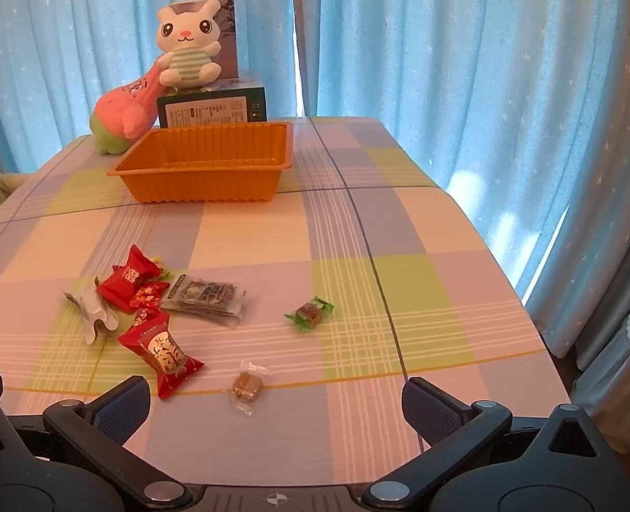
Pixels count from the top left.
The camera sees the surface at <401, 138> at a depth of 997 millimetres.
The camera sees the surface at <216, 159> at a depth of 676 millimetres.
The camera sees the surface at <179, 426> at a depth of 275 millimetres.
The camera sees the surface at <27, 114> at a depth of 1076 millimetres.
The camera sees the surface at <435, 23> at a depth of 793 millimetres.
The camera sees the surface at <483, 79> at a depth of 856 millimetres.
